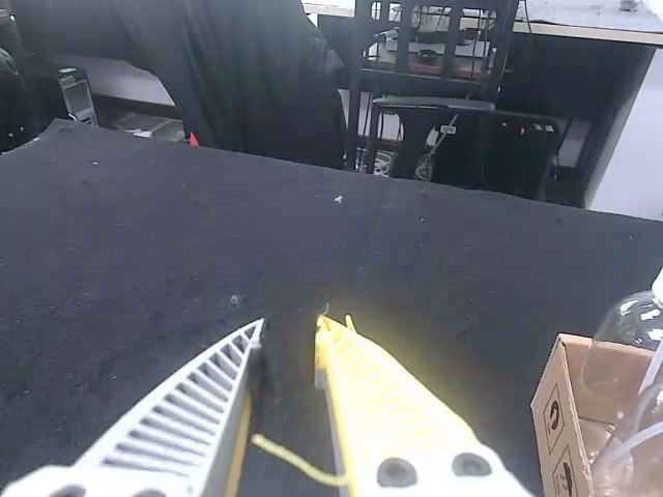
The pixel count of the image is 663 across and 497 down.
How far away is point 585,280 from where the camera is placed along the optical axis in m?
0.334

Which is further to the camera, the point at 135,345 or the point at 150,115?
the point at 150,115

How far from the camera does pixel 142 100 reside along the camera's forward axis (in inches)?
81.80

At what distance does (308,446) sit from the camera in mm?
228

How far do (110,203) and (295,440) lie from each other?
279mm

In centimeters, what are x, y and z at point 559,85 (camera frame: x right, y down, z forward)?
(74.5, -49.0, 147.1)

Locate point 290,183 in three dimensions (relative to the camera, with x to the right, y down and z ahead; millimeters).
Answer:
(-27, -56, 440)

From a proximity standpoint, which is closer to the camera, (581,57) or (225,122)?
(225,122)

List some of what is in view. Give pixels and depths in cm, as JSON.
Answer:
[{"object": "bottle", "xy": [626, 331], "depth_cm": 19.9}]

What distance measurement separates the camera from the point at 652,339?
191 millimetres

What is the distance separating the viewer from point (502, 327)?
0.295 m

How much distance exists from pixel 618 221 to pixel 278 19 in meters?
0.649

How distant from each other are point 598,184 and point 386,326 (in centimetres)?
158.0

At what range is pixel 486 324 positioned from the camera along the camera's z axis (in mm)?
297

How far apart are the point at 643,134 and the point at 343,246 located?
1495mm

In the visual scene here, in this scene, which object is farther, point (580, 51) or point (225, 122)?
point (580, 51)

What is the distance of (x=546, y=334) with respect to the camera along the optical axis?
0.291 m

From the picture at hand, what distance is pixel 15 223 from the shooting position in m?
0.383
